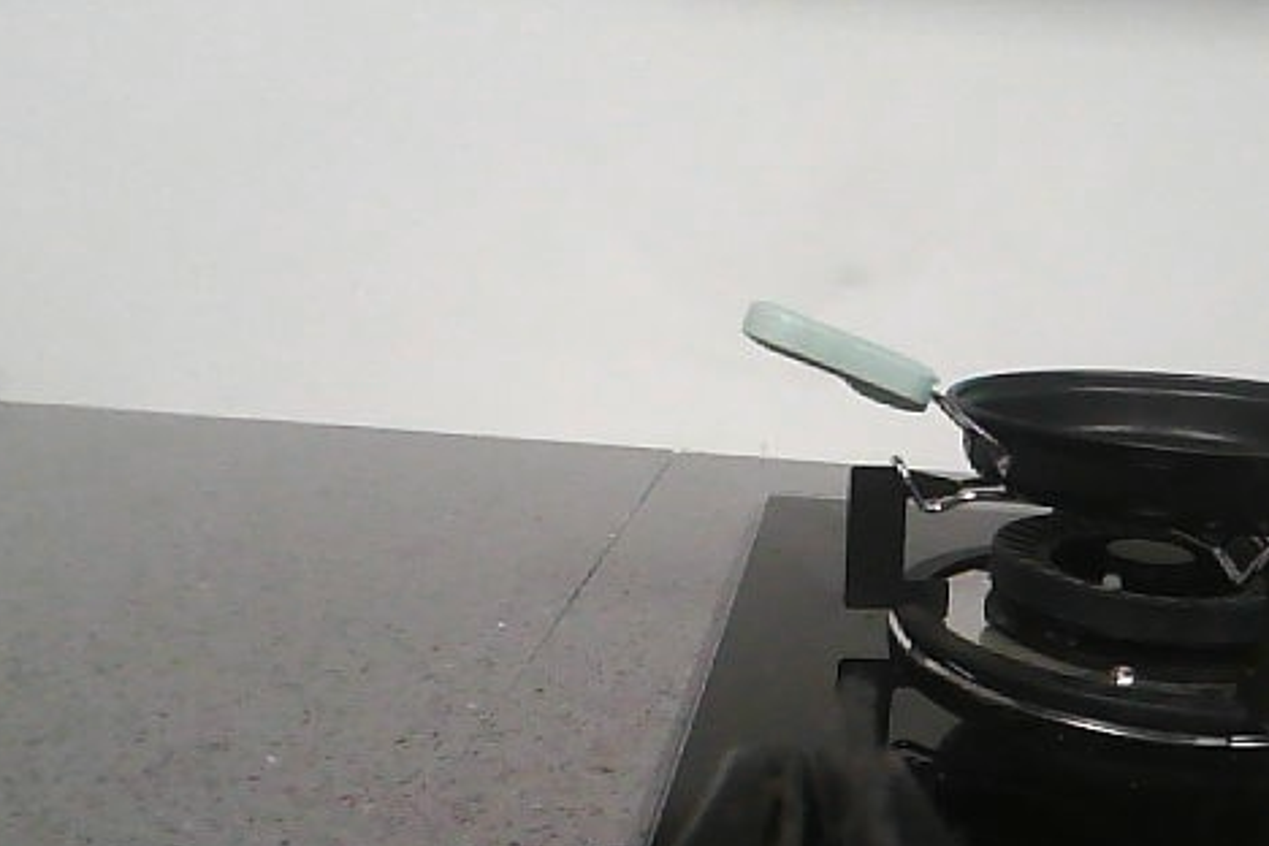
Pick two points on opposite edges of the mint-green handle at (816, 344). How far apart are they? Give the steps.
Physical span ≈ 5.8 cm
Edge pixels: (746, 313), (931, 397)
Apparent span = √((931 - 746)² + (397 - 313)²) = 203 px
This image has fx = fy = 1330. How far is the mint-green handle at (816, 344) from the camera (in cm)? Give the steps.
Distance from the camera = focal length · physical span / apparent span = 1330 · 5.8 / 203 = 38.0 cm
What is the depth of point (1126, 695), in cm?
40.0
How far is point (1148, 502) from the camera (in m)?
0.381
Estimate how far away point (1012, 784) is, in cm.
37.0
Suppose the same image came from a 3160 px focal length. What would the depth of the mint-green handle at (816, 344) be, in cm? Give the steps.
Distance from the camera = focal length · physical span / apparent span = 3160 · 5.8 / 203 = 90.3 cm
